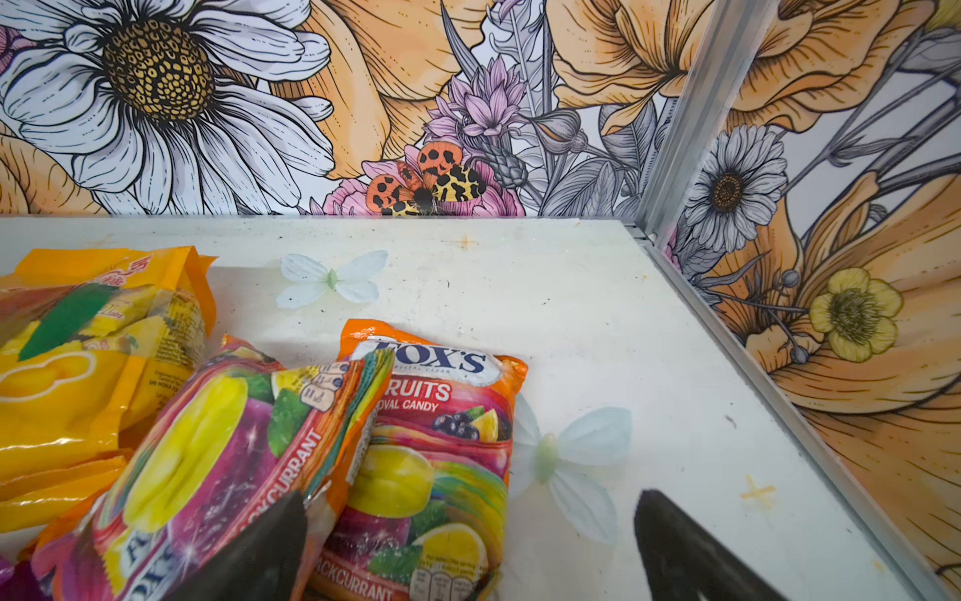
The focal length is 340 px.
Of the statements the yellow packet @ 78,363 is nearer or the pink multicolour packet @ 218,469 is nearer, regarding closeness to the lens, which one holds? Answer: the pink multicolour packet is nearer
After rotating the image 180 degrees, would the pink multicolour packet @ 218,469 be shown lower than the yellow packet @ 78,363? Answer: no
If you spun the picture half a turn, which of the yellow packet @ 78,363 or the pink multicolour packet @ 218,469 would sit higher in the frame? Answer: the pink multicolour packet
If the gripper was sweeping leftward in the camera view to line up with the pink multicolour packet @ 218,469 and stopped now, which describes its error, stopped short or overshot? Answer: stopped short
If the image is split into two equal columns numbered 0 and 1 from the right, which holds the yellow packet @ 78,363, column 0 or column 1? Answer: column 1
